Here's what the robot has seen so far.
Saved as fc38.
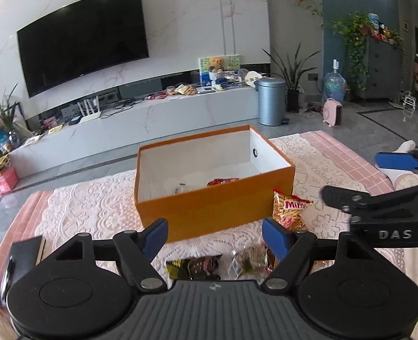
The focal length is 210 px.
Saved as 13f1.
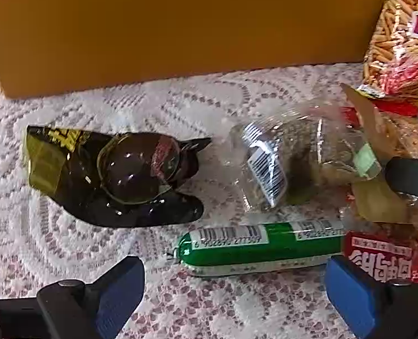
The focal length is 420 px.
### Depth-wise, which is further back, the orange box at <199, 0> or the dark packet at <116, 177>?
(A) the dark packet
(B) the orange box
B

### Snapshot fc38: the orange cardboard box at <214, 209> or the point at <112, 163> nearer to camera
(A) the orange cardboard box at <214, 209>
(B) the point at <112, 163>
A

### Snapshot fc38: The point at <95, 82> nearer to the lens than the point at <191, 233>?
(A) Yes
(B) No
B

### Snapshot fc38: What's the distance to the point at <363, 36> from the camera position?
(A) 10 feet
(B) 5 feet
B

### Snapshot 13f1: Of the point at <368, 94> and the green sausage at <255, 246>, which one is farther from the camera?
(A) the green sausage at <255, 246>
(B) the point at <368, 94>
B

